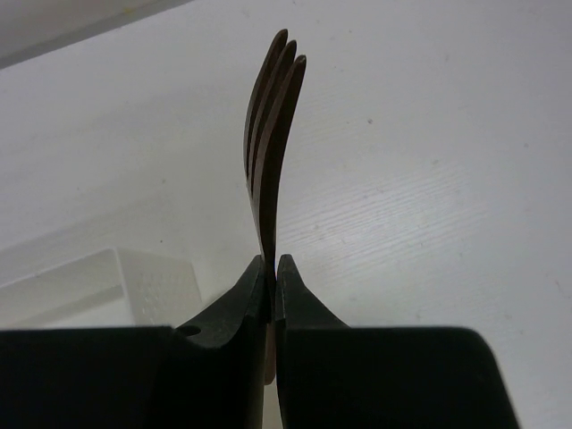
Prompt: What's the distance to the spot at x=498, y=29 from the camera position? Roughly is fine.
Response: 287 millimeters, roughly.

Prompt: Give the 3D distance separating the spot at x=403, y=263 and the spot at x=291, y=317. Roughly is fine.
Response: About 194 millimeters apart.

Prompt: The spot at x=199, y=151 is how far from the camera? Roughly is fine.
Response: It's roughly 292 millimeters from the lens.

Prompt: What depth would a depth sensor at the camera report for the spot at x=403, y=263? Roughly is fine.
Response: That's 257 millimeters.

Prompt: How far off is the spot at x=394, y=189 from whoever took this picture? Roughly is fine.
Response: The depth is 269 millimeters.

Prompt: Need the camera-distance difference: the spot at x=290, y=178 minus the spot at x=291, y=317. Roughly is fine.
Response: About 198 millimeters further away.

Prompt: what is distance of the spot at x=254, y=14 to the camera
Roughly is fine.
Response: Estimated at 314 millimeters.

